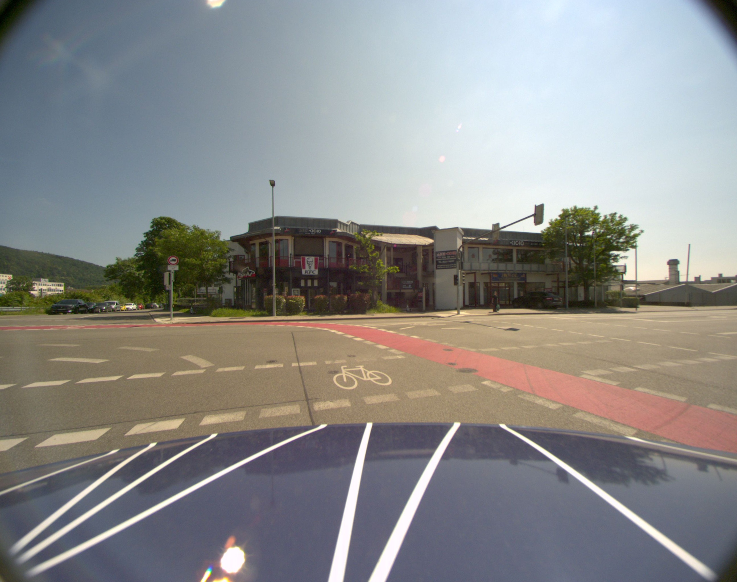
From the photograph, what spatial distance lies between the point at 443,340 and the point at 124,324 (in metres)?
18.1

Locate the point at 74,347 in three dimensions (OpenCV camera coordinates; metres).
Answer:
(-9.06, 1.64, 7.95)

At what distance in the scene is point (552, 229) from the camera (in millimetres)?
28592

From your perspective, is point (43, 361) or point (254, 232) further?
point (254, 232)

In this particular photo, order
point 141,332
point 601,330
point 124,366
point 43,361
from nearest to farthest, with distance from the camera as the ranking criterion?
point 124,366 → point 43,361 → point 601,330 → point 141,332

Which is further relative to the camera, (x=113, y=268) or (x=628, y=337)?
(x=113, y=268)

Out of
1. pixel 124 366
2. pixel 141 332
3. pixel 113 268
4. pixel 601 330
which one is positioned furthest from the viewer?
pixel 113 268

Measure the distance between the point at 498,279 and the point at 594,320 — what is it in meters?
14.8

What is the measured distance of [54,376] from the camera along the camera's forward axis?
17.0 ft

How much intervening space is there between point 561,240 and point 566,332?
72.3 ft

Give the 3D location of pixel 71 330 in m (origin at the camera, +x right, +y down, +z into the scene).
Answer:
(-14.33, 1.73, 12.44)

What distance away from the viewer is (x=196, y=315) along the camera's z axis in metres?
21.0

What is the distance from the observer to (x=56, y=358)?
665 cm

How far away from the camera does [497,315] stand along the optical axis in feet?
65.4

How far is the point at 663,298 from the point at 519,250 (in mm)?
22659

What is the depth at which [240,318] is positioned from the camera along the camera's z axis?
17091mm

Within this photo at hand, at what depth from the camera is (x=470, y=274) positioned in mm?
29059

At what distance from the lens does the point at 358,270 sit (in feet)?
70.2

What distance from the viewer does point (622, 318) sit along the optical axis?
14885 millimetres

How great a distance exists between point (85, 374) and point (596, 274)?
119ft

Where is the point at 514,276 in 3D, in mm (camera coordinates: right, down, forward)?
(15969, -1976, 28587)

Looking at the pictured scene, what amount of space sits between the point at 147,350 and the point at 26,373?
2.18 metres

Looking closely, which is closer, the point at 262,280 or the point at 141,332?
the point at 141,332
